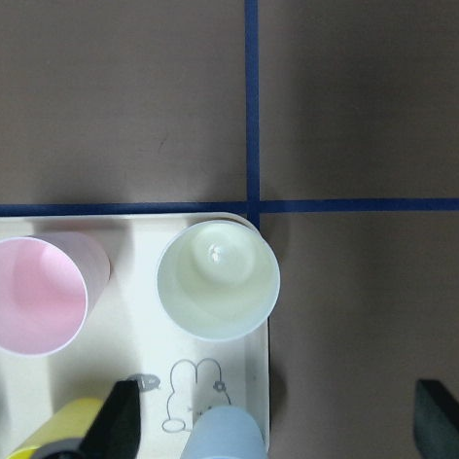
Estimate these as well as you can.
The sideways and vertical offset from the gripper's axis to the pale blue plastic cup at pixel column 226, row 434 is 2.7 cm left and 10.8 cm down.
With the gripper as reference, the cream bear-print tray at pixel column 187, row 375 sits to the left.
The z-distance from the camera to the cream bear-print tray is 36.6 cm.
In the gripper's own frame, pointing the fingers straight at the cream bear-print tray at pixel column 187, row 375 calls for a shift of 6.1 cm left and 8.5 cm down.
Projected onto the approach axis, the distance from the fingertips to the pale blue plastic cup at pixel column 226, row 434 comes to 15.3 cm.
